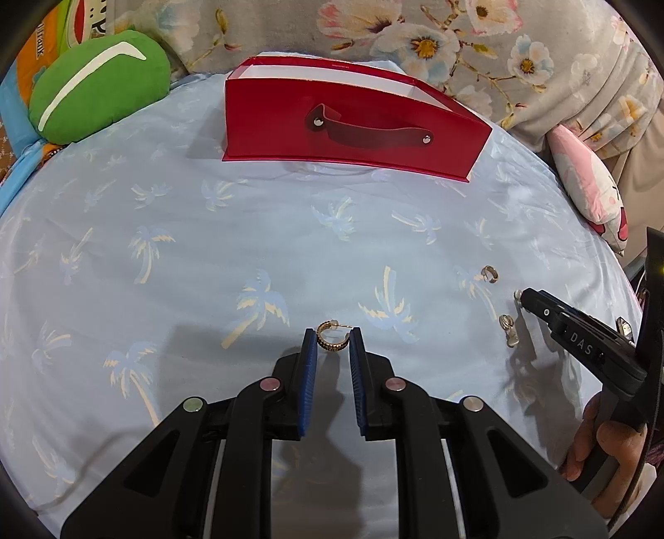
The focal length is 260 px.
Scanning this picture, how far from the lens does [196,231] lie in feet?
0.577

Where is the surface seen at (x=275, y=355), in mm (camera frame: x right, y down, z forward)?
(-31, 48, 133)

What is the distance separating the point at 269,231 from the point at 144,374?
13.4 centimetres

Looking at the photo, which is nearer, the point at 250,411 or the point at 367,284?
the point at 250,411

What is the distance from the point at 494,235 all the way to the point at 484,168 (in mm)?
199

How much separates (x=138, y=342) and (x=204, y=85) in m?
0.513

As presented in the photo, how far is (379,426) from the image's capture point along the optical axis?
0.205 feet

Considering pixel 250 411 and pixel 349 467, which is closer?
pixel 250 411

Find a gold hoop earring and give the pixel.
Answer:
(331, 341)

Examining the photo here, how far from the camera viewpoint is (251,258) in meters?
0.170

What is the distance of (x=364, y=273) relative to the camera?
180mm

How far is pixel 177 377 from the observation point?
11.2cm

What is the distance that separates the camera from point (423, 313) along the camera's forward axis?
0.167 meters

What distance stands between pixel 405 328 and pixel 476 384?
65 mm

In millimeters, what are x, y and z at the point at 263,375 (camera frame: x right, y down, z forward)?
(-37, 57, 125)

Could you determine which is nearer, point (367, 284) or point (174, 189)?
point (367, 284)

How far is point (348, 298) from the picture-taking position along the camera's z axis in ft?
0.541

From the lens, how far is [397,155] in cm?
27.7
